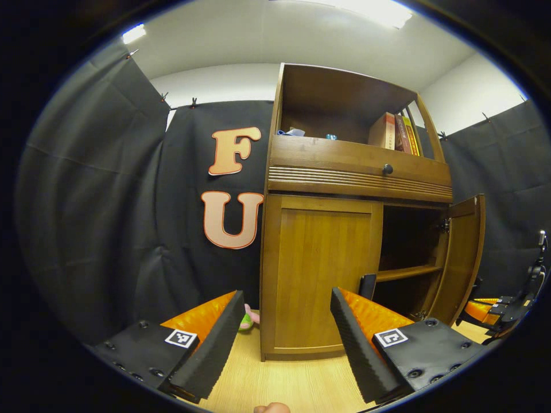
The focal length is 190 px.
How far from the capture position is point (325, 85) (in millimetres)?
594

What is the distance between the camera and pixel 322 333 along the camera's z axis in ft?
1.169

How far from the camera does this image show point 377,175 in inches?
14.95

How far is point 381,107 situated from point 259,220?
869mm

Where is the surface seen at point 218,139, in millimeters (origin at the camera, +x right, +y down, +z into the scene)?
(-319, -425, 928)

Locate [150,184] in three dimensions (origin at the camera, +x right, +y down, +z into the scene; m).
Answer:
(-0.652, -0.131, 0.791)

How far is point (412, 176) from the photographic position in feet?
1.250

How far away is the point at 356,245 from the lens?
367 mm

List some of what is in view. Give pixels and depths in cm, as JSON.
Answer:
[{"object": "round knob", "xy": [387, 169], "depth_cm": 36.8}, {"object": "wooden shoe cabinet", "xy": [356, 172], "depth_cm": 38.0}]

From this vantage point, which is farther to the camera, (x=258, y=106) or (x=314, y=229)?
(x=258, y=106)

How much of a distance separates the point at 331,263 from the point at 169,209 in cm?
84.3

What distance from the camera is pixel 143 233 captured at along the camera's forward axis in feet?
2.359

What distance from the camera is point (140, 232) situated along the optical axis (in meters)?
0.703

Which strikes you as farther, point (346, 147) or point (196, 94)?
point (196, 94)

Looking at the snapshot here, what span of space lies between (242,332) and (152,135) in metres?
1.207

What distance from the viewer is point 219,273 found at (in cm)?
87.3

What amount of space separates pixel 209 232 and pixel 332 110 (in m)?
0.924

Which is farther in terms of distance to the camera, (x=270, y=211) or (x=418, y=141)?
(x=418, y=141)
